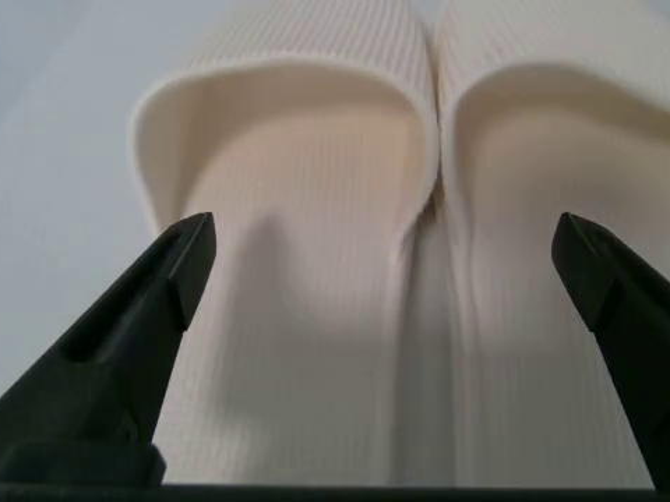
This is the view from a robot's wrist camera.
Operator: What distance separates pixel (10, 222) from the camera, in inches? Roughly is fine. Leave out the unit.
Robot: 6
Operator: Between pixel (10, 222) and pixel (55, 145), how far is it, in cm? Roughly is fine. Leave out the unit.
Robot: 3
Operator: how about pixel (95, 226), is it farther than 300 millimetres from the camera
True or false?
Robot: False.
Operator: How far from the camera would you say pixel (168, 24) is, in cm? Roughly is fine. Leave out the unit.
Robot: 21
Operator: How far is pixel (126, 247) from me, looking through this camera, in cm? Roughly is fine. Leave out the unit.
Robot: 15
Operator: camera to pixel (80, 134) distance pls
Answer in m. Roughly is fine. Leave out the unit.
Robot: 0.18
